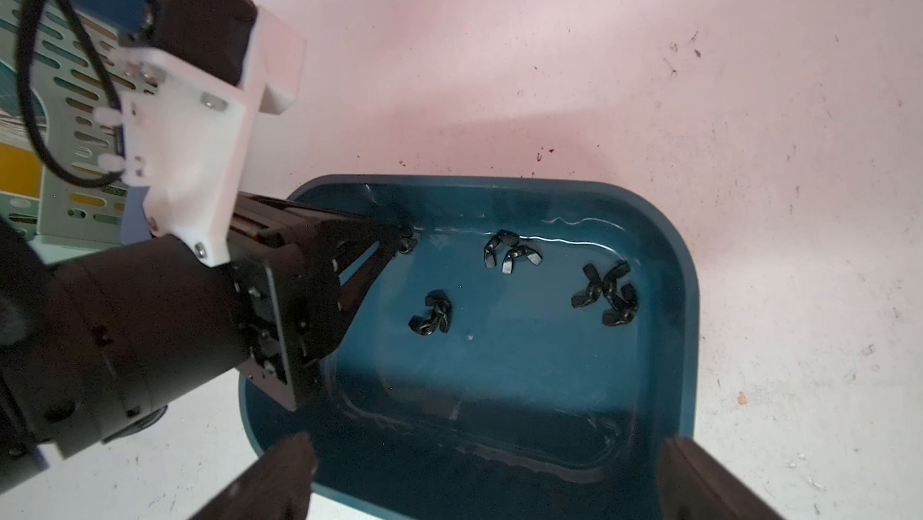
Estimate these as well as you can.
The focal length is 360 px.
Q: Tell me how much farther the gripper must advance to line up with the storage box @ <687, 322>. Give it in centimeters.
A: 7.0 centimeters
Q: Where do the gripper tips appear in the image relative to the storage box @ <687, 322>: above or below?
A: Below
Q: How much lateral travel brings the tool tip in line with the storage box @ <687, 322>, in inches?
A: Right 3.4 inches
